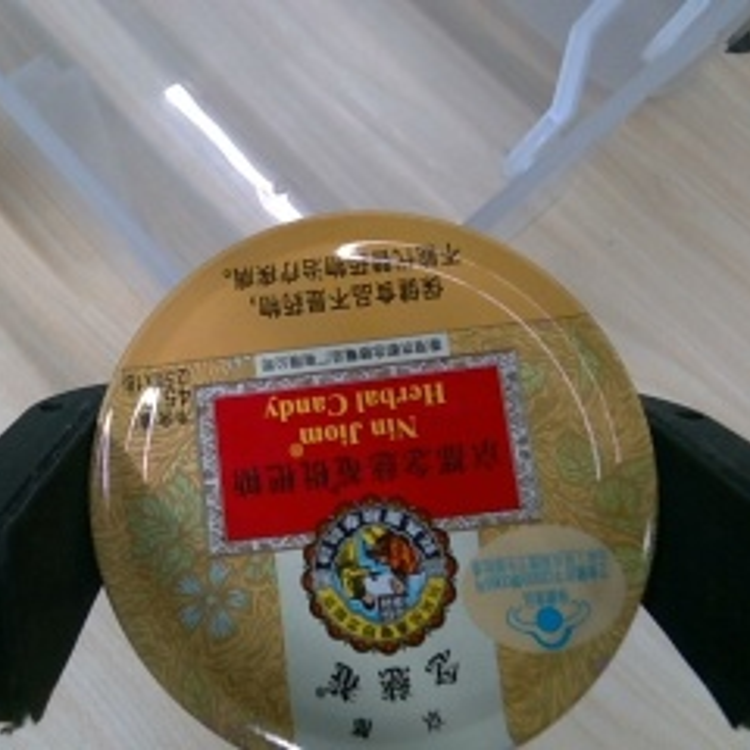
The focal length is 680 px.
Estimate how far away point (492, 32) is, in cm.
29.3
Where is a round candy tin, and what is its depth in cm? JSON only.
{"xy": [376, 492], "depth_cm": 7.7}
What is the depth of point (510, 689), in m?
0.074
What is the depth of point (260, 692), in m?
0.075
